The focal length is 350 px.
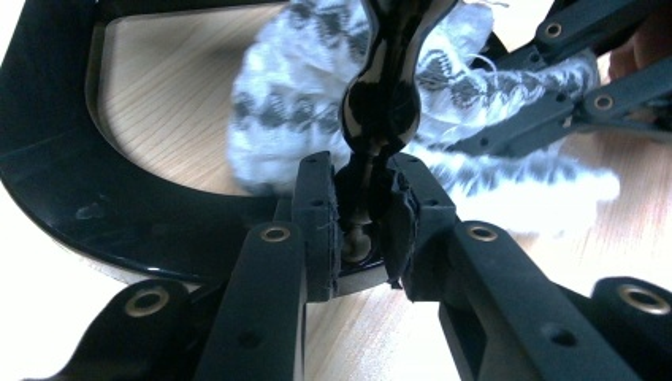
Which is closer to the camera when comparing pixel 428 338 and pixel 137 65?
pixel 428 338

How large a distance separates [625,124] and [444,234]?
3.37 inches

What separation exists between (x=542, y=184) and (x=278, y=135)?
93mm

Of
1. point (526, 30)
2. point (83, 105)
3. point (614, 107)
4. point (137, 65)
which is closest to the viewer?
point (614, 107)

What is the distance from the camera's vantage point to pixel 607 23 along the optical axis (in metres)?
0.12

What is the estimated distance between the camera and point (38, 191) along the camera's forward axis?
117 millimetres

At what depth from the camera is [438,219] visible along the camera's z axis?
0.258ft

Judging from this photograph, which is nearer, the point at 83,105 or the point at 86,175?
the point at 86,175

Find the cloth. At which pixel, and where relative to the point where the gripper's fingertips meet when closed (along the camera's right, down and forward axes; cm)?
[294,88], offset (-2.3, -3.3, -0.6)

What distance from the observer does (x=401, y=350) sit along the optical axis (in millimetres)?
118

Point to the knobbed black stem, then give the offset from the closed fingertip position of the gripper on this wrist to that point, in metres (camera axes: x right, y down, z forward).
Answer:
(384, 102), offset (0.001, -0.022, -0.035)

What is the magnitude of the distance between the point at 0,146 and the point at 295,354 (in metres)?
0.15

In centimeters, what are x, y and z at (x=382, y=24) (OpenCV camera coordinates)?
(0.9, -3.2, 6.5)

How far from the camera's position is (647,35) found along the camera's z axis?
0.423 ft

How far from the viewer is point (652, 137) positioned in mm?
117

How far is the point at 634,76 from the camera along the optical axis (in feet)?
0.36

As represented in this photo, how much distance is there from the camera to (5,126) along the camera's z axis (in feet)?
0.45

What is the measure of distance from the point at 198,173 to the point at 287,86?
0.07 meters

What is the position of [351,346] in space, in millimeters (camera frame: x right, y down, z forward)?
(5, 54, 118)
